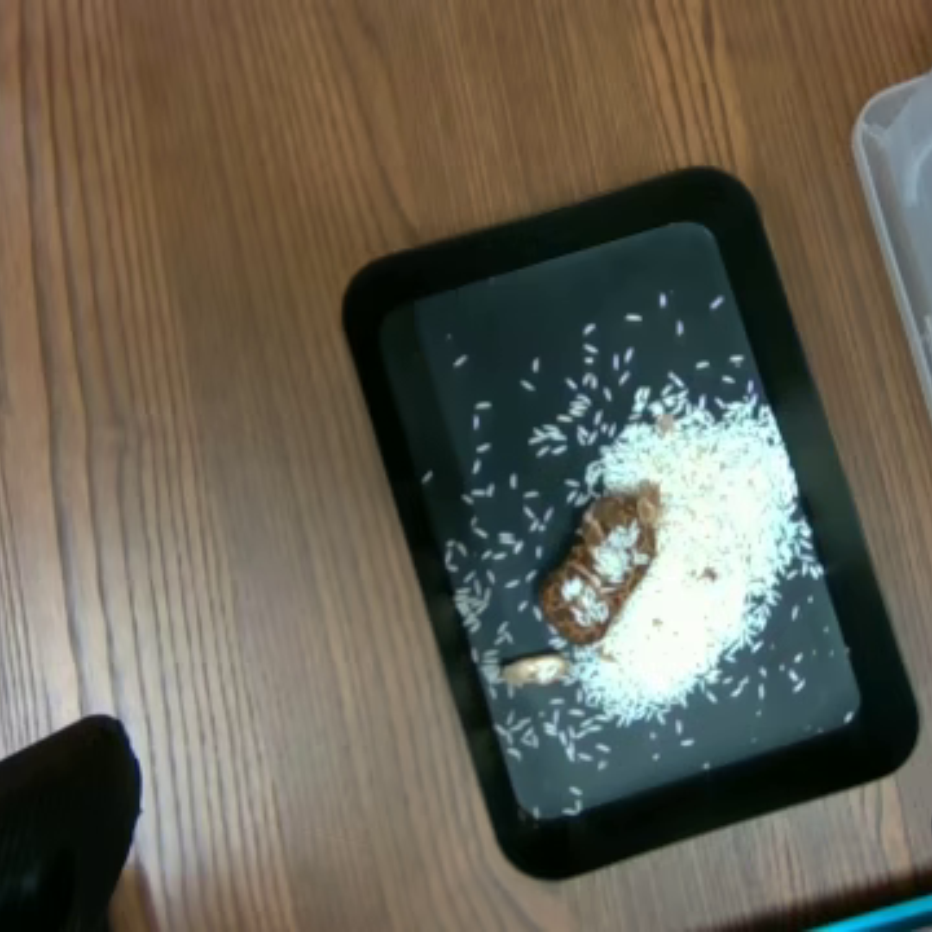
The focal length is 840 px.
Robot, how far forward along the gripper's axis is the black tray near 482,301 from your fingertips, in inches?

12.6

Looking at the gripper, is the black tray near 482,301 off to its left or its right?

left

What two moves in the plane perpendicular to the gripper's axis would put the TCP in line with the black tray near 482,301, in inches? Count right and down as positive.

[-1.1, 1.2]

